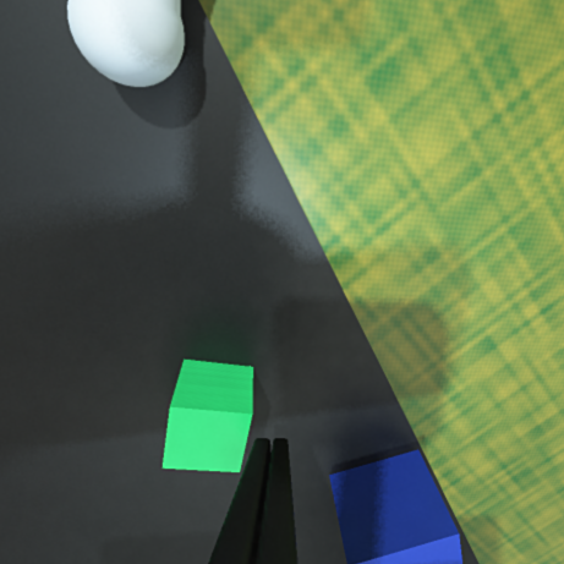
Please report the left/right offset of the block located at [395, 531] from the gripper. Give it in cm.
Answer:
Right: 4.0 cm.
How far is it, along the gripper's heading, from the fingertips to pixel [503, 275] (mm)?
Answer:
39 mm.
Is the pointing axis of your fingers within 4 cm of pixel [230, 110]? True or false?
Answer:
False.
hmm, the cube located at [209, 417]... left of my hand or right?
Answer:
Left.
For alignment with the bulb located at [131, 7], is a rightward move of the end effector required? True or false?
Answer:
False.
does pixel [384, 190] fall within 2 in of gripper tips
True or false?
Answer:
False.
